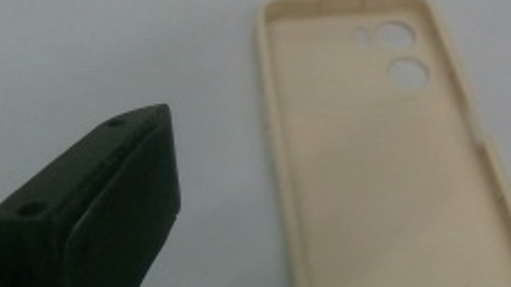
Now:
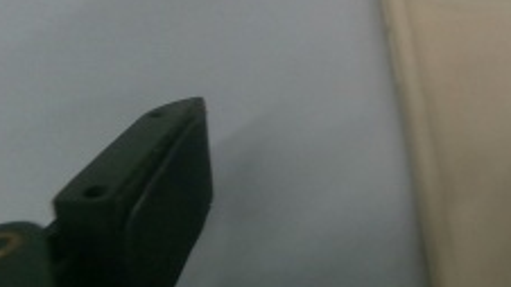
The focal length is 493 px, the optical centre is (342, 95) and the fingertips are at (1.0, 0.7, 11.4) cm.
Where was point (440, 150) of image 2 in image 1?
[303, 210]
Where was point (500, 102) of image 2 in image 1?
[349, 177]
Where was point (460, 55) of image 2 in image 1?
[319, 145]
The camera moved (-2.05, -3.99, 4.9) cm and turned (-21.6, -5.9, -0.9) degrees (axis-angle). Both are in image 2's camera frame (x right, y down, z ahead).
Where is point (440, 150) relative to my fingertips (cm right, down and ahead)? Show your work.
In image 1: (303, 210)
Lens distortion: small
Corrected for the turn = (303, 210) rotated by (21.6, 5.9, 0.9) degrees = (354, 21)
Shift in y = 21 − 150 = -129 px
Pixels from centre = 21 − 95 = -74 px
Depth = (focal length × move down − pixels from centre × move ahead) / shift = (493 × (-3.99) − (-74) × 4.9) / (-129) = (-1967.07 − (-362.6)) / (-129) = -1604.47 / (-129) = 12.4 cm
Right of the camera = (x − centre x) × depth / focal length = (440 − 342) × 12.4 / 493 = 2.5 cm
Down from the camera = (y − centre y) × depth / focal length = (150 − 95) × 12.4 / 493 = 1.4 cm
Offset = (right, down, depth) − fingertips = (2.5, 1.4, 12.4) − (1.0, 0.7, 11.4) = (1.5, 0.7, 1.0) cm
Between the fingers? maybe
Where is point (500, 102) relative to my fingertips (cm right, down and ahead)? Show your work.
In image 1: (349, 177)
Lens distortion: small
Corrected for the turn = (349, 177) rotated by (21.6, 5.9, 0.9) degrees = (401, -11)
Shift in y = -11 − 102 = -113 px
Pixels from centre = -11 − 95 = -106 px
Depth = (focal length × move down − pixels from centre × move ahead) / shift = (493 × (-3.99) − (-106) × 4.9) / (-113) = (-1967.07 − (-519.4)) / (-113) = -1447.67 / (-113) = 12.8 cm
Right of the camera = (x − centre x) × depth / focal length = (500 − 342) × 12.8 / 493 = 4.1 cm
Down from the camera = (y − centre y) × depth / focal length = (102 − 95) × 12.8 / 493 = 0.2 cm
Offset = (right, down, depth) − fingertips = (4.1, 0.2, 12.8) − (1.0, 0.7, 11.4) = (3.1, -0.5, 1.4) cm
Between the fingers? no
